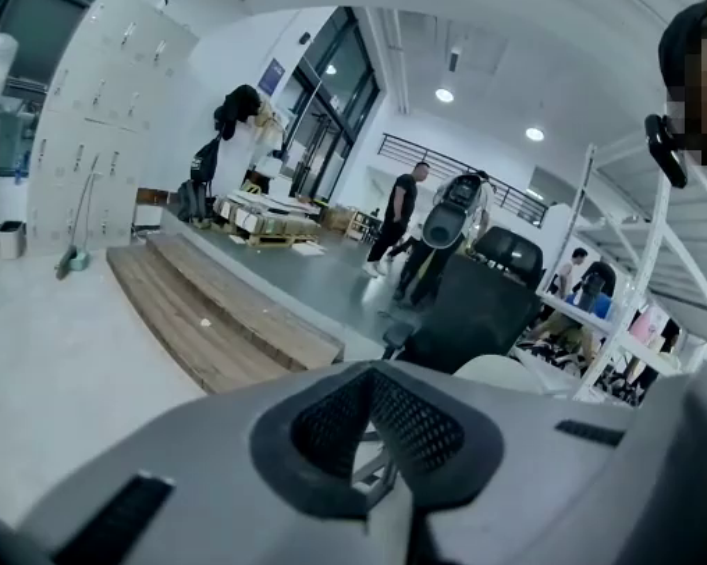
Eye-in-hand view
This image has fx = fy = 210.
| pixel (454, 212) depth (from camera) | 154.3 centimetres |
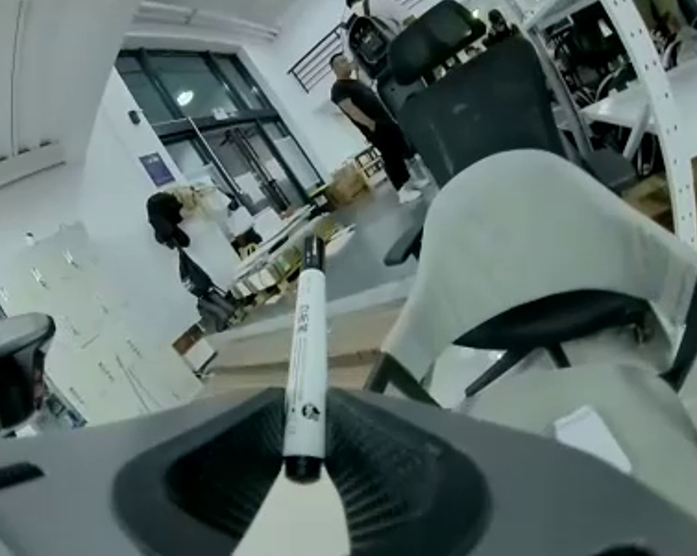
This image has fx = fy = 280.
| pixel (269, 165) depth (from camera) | 469.5 centimetres |
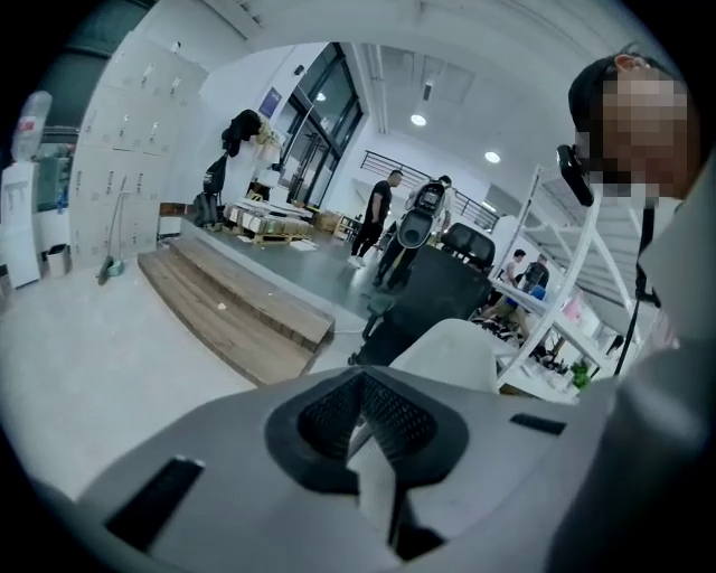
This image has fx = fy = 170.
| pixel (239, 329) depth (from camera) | 88.9 centimetres |
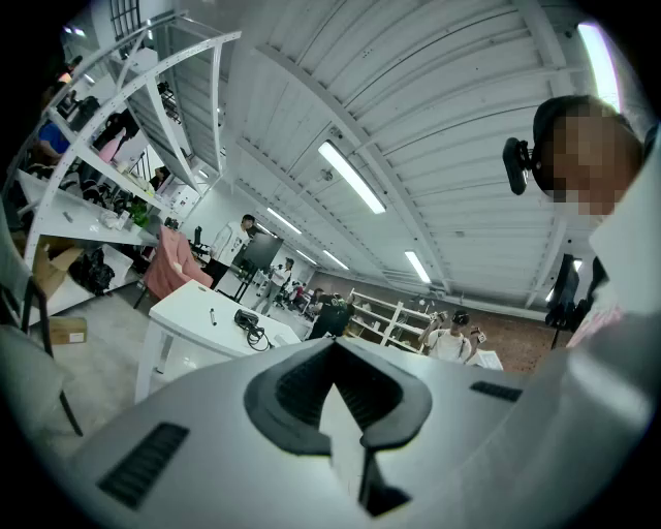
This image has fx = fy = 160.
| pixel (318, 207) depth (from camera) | 334.1 centimetres |
